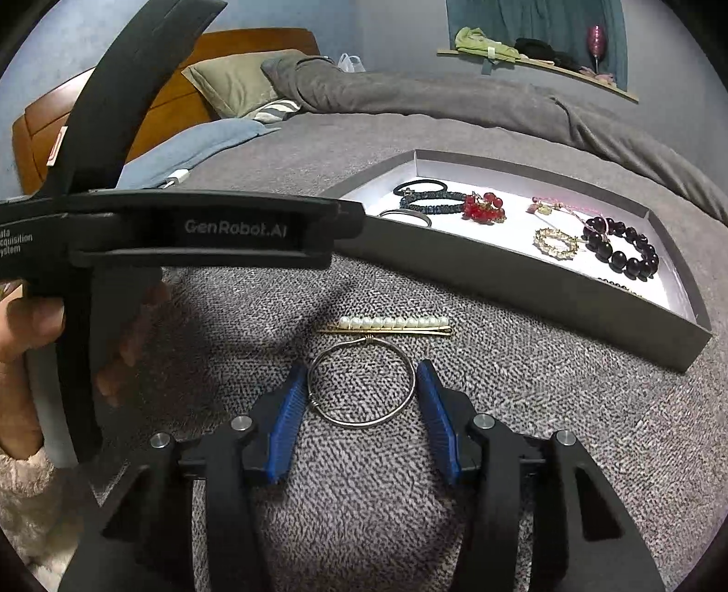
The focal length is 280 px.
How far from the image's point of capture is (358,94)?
77.3 centimetres

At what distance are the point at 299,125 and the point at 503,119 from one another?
572 millimetres

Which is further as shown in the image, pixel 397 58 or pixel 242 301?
pixel 397 58

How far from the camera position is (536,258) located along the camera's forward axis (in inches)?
4.73

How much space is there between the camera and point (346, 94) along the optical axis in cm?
79.5

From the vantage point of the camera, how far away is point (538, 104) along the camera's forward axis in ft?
1.671

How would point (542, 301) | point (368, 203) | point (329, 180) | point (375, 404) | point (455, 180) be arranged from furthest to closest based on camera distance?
point (329, 180) > point (455, 180) > point (368, 203) > point (542, 301) > point (375, 404)

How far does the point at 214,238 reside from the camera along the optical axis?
0.222 feet

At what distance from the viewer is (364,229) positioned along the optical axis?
0.573 feet

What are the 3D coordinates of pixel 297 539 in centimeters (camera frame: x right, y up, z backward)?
(-2.3, -8.4, -6.9)

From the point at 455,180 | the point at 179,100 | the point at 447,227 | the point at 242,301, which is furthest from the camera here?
the point at 179,100

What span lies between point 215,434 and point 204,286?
0.139 meters

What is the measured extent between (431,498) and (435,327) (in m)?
0.081

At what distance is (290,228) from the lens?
7.8 centimetres

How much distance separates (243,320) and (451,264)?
12.1cm

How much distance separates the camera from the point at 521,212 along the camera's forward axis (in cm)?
23.3

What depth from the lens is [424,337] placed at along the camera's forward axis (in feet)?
0.442

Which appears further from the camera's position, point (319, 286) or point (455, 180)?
point (455, 180)

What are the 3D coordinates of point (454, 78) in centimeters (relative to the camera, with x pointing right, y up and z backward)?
(38.9, 93.0, -90.4)

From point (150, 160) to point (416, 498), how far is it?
0.854 m

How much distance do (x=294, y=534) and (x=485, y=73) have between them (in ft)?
7.962

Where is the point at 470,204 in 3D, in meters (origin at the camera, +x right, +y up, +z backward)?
(0.091, 0.078, -0.222)

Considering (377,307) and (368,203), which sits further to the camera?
(368,203)
